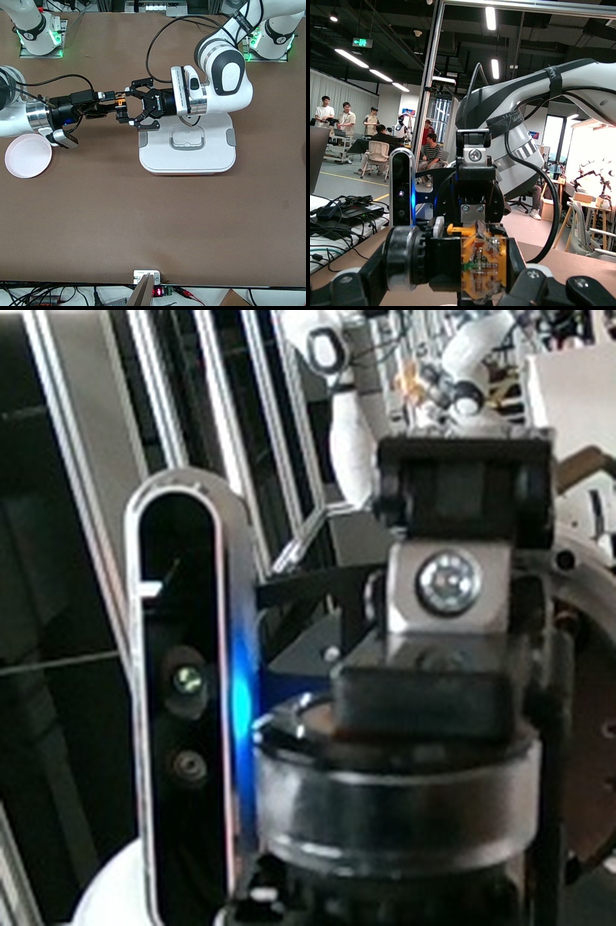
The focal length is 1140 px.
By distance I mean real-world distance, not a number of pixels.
The vector from pixel <416, 479> to pixel <428, 441> has a length of 0.008 m.
From where the picture was taken, pixel <567, 550> is about 0.299 m away.
The difference in camera distance, pixel <597, 768> minus pixel <428, 441>, is 0.084 m.
Pixel <387, 733> has a depth from the camera of 0.212 m.
Comparing pixel <416, 479> with pixel <7, 880>, the nearer to the camera is pixel <416, 479>.
The camera is separated from pixel <584, 650> by 0.305 m.
